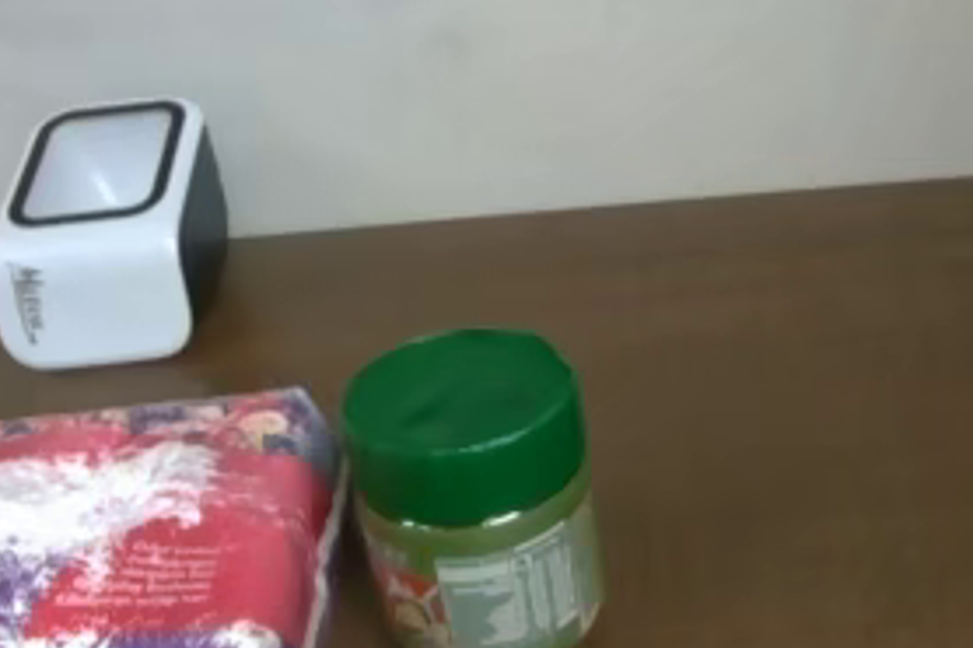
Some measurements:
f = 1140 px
In the real world, how wide is the green cap? (Unit: metres) Tell me briefly.

It measures about 0.064 m.

Can you tell how far the green cap is from the camera? (Unit: metres) Tell me briefly.

Somewhere near 0.307 m.

